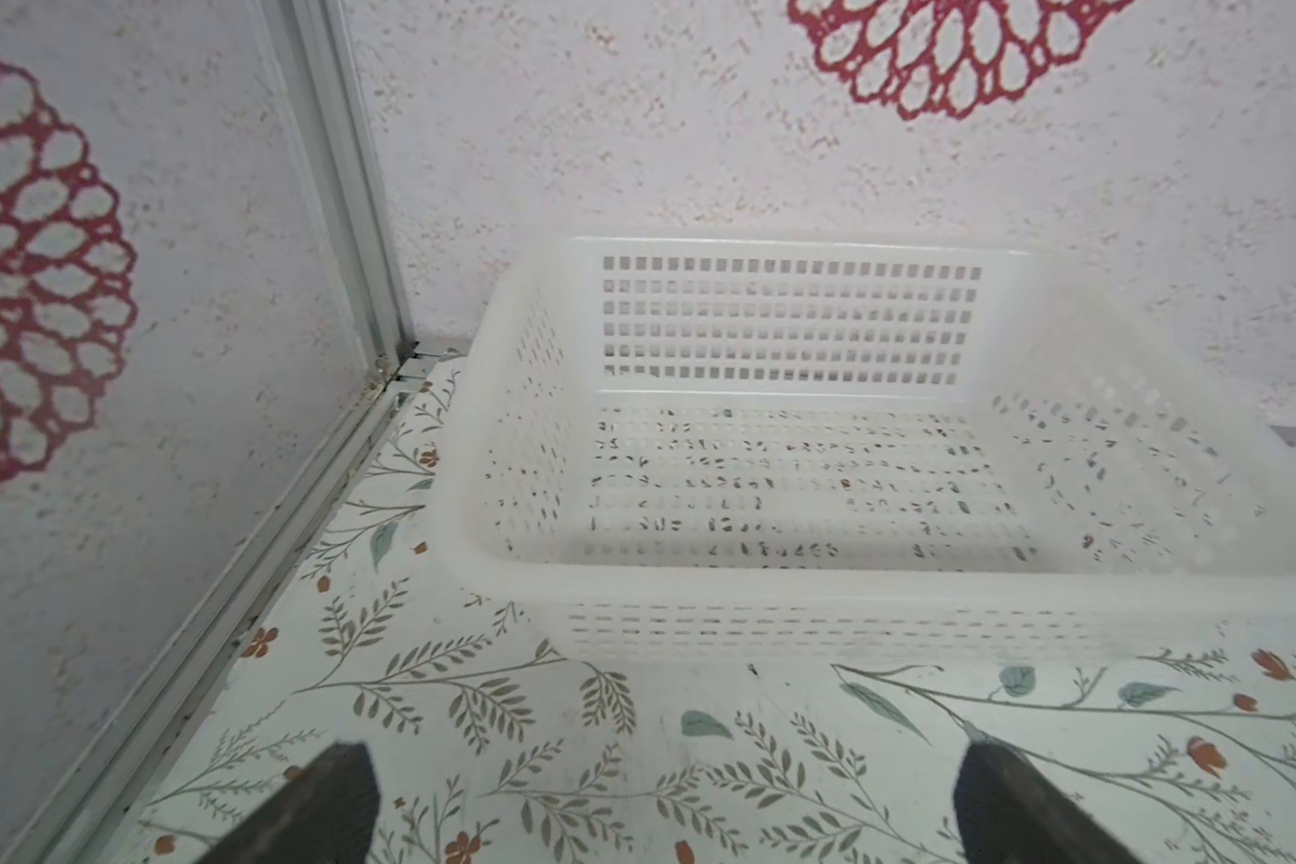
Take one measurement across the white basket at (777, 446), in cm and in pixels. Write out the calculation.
True size: about 35.9 cm
Edge pixels: (446, 447), (1287, 449)
Size in the image = sqrt((1287 - 446)^2 + (449 - 447)^2) = 841 px
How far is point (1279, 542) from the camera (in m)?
0.264
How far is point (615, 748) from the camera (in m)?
0.263
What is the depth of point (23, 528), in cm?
26.8
